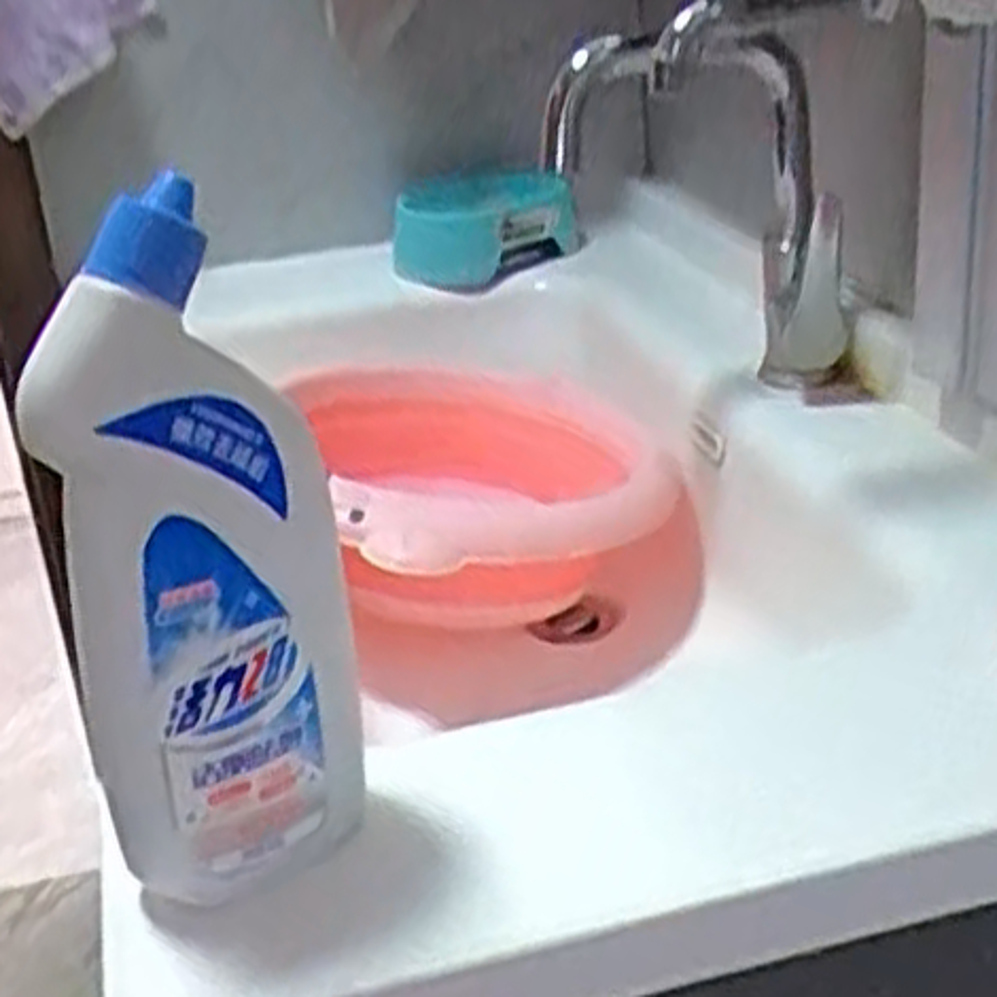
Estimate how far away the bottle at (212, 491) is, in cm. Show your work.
Opposite edges: (115, 200), (267, 879)
Actual span ≈ 22.8 cm
Apparent span = √((267 - 115)² + (879 - 200)²) = 696 px
Focal length ≈ 1440 px
Distance = focal length × actual span / apparent span = 1440 × 22.8 / 696 = 47.2 cm
